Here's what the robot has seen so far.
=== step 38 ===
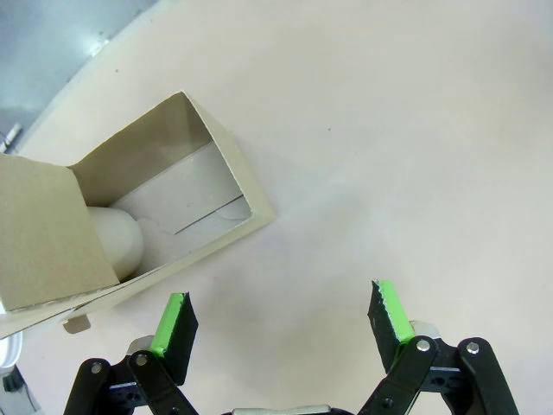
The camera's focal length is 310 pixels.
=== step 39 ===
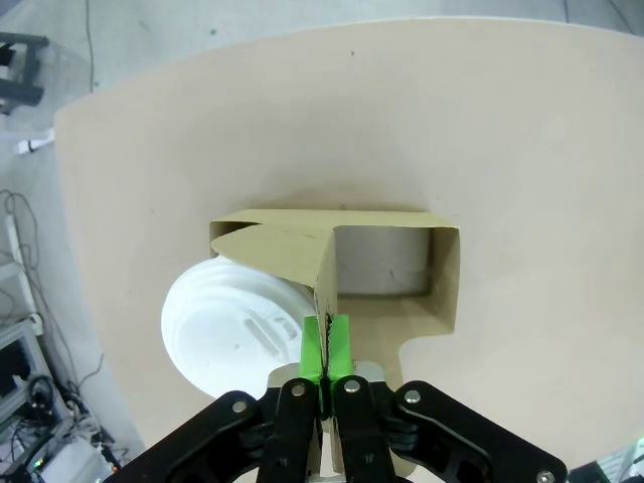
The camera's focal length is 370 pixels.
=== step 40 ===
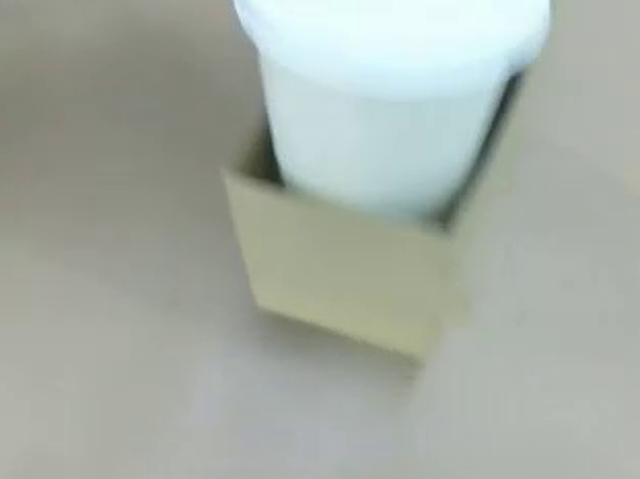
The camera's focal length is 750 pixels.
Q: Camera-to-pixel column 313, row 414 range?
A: It's about 0.378m away.
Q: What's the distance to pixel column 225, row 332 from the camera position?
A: Roughly 0.392m from the viewpoint.
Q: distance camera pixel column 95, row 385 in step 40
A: It's 0.385m away.
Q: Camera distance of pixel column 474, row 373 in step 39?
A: About 0.358m from the camera.
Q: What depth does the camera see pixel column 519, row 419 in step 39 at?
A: I'd estimate 0.368m.
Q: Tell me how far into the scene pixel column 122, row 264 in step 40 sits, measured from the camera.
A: The depth is 0.405m.
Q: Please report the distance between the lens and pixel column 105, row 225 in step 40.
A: Depth: 0.413m.
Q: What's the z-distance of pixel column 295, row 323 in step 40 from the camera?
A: I'd estimate 0.392m.
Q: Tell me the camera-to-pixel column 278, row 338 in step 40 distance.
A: Around 0.390m.
